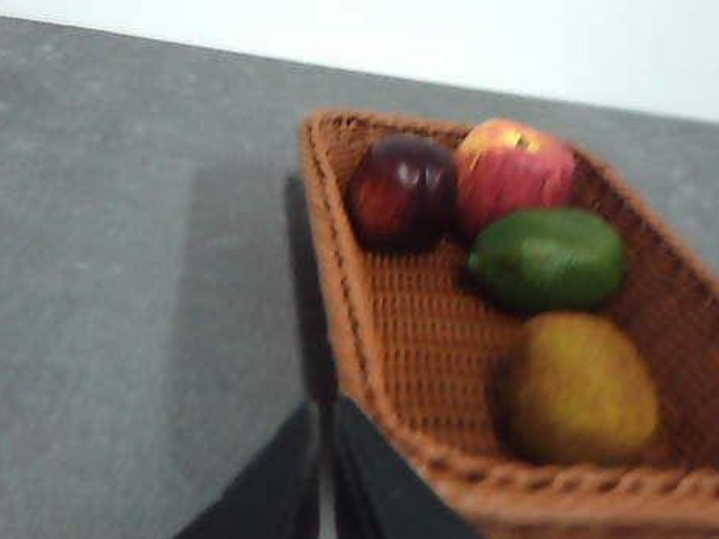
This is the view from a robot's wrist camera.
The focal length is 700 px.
(1) Along the viewing direction, how far away is the dark purple fruit seen at (402, 192)?
Solution: About 376mm from the camera.
(2) Distance of the wicker basket seen at (355, 327) from the lens?
Solution: Around 253mm.
(3) Which one's nearer, the golden oval fruit seen at (579, 388) or the green fruit seen at (547, 259)?
Solution: the golden oval fruit
(4) What's the depth of the red apple seen at (512, 173) in this frame?
Solution: 389mm.
